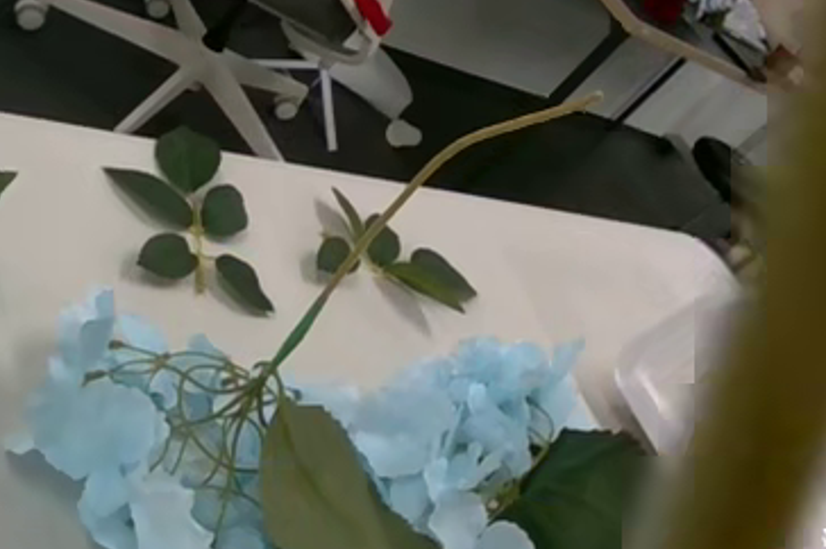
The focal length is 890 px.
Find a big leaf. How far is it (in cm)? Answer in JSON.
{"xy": [577, 507], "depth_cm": 40.1}
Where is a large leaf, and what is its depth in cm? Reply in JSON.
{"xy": [316, 493], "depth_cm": 38.4}
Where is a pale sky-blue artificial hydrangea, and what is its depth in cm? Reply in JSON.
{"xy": [441, 448], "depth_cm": 43.9}
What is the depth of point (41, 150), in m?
0.51
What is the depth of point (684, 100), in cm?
374.4
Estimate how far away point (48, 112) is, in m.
1.74
